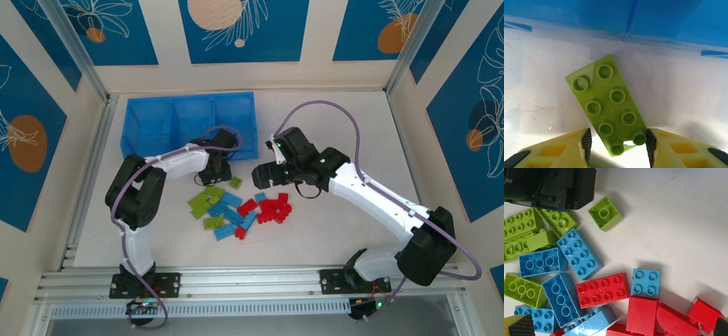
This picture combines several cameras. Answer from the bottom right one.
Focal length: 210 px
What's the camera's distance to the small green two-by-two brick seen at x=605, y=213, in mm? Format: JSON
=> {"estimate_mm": 276}
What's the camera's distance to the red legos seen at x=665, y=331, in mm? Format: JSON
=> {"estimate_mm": 226}
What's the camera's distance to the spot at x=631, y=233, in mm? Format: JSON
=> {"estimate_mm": 275}
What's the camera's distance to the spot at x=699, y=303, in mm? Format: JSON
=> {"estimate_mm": 217}
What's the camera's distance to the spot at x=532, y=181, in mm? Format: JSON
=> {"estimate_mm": 191}
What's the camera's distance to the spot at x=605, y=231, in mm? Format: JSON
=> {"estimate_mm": 282}
